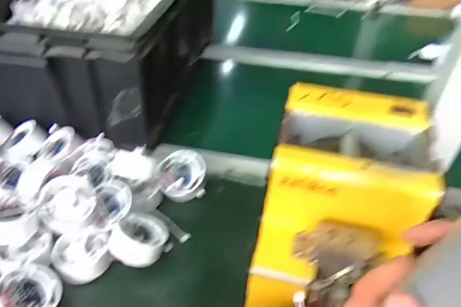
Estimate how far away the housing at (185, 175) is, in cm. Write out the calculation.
Edge pixels: (182, 149), (182, 202)
Physical span ≈ 6.5 cm
Span in pixels = 202 - 149 = 53 px
Focal length ≈ 390 px
Depth = focal length × physical span / span in pixels = 390 × 6.5 / 53 = 47.8 cm
